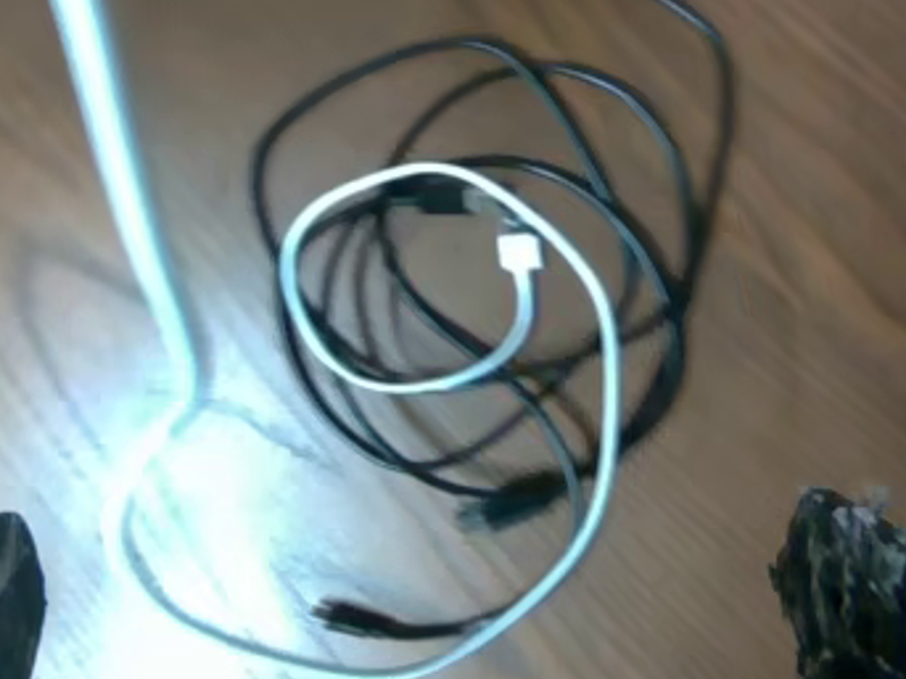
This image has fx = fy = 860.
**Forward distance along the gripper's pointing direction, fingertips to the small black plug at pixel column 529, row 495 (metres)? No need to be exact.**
about 0.21 meters

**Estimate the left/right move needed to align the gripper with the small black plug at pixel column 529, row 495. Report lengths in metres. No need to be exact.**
0.06 meters right

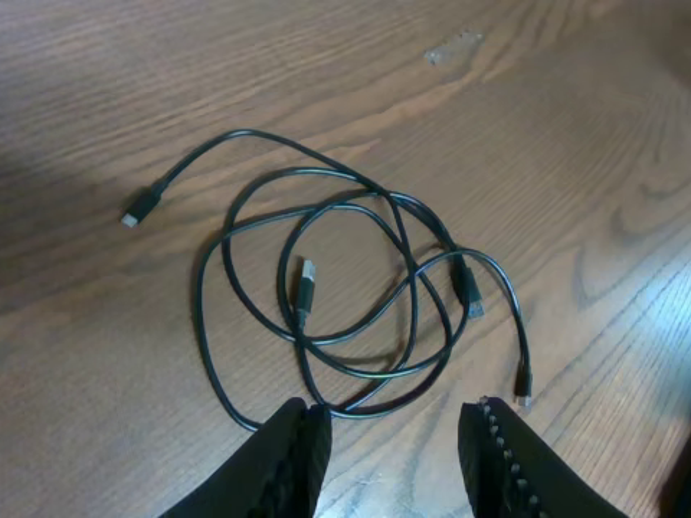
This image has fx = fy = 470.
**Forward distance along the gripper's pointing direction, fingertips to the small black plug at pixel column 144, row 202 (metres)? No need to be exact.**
about 0.20 meters

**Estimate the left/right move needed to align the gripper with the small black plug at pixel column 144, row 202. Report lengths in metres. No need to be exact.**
0.16 meters left

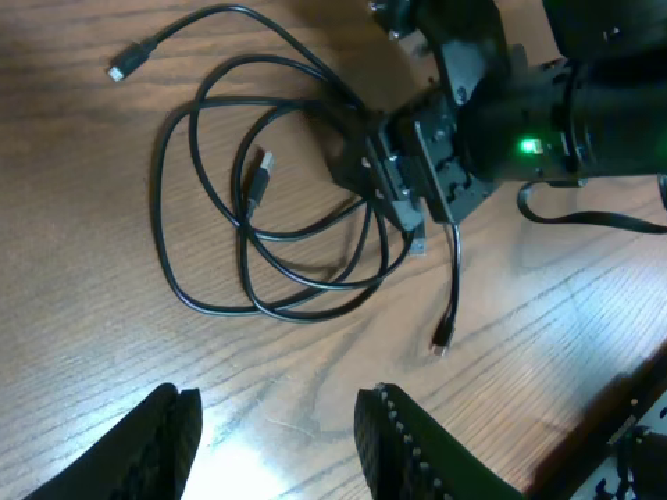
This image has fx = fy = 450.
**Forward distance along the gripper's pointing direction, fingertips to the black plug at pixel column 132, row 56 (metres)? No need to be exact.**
about 0.22 meters

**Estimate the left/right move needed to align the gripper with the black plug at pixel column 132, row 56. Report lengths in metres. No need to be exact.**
0.09 meters left

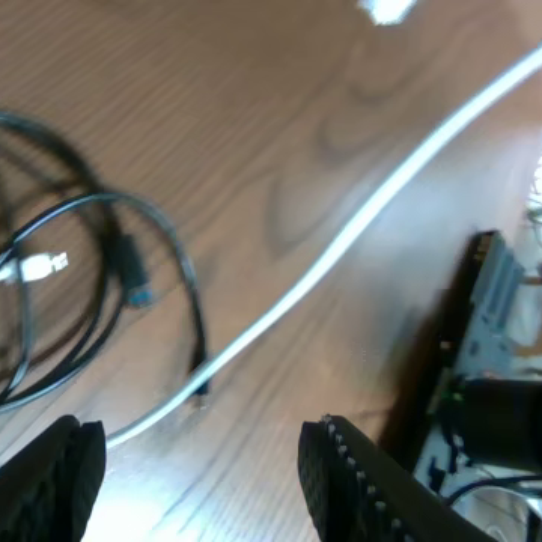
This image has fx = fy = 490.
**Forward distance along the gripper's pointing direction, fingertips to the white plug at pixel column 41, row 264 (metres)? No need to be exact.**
about 0.14 meters

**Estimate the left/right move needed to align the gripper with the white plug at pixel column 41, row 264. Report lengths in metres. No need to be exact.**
0.08 meters left

